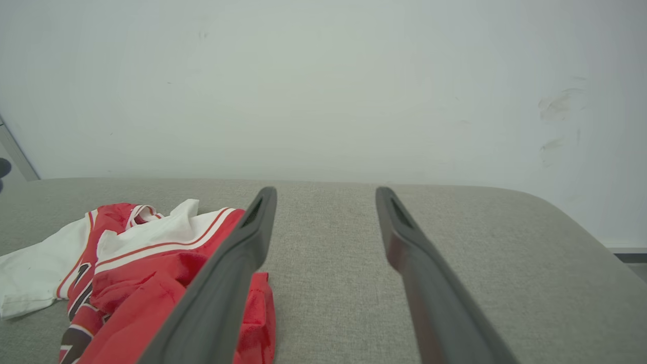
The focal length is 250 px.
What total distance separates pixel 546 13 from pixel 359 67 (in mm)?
347

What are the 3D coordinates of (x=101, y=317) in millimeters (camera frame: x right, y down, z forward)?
(-181, 110, 195)

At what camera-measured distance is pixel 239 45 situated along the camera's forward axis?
0.497 m

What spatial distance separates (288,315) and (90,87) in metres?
0.713

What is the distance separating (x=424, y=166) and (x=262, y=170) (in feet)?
1.285

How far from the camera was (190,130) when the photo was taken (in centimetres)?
59.3

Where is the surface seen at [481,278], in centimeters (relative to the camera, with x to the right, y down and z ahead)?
(16.7, 10.1, 26.1)

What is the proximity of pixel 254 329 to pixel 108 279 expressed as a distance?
143 mm

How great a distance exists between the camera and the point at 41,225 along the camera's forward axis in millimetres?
349

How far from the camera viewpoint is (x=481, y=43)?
0.462m

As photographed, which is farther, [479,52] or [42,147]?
[42,147]

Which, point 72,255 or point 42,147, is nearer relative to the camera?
point 72,255

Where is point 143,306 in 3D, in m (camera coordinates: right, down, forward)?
(-0.130, 0.090, 0.176)

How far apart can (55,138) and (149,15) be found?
0.468m

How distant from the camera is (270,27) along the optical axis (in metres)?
0.476

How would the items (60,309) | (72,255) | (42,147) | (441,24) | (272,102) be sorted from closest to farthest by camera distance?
1. (60,309)
2. (72,255)
3. (441,24)
4. (272,102)
5. (42,147)

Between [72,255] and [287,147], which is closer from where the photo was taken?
[72,255]

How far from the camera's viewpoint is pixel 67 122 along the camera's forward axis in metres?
0.619

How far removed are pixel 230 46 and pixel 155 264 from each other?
448 millimetres

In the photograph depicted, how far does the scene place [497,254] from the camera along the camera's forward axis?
11.47 inches

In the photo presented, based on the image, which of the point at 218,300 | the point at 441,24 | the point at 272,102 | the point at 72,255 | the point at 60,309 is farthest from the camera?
the point at 272,102

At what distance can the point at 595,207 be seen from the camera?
0.601m

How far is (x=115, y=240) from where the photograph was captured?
0.268m
